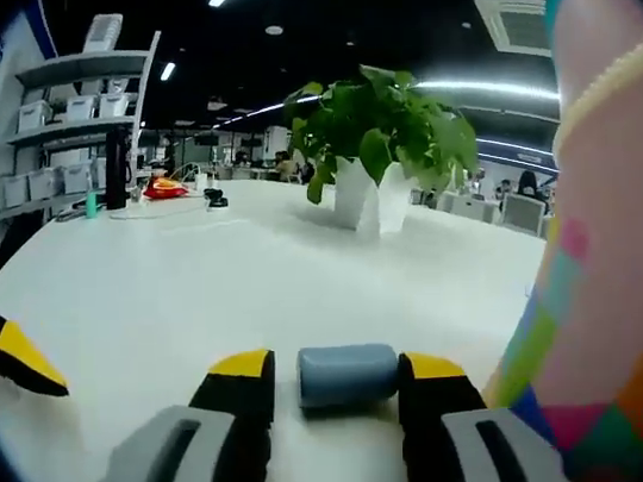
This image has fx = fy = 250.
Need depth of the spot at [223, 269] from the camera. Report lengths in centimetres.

24.4

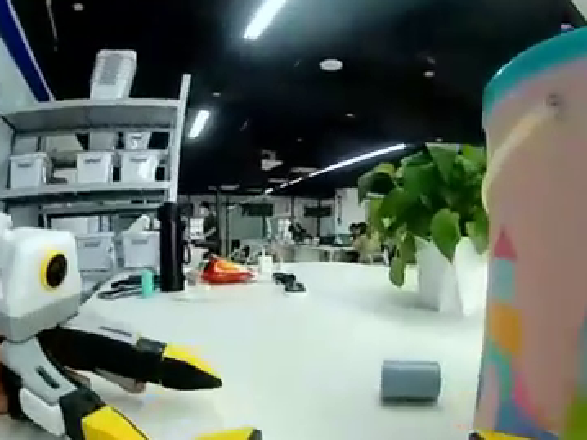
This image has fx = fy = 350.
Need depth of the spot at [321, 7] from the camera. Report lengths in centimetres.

245.3

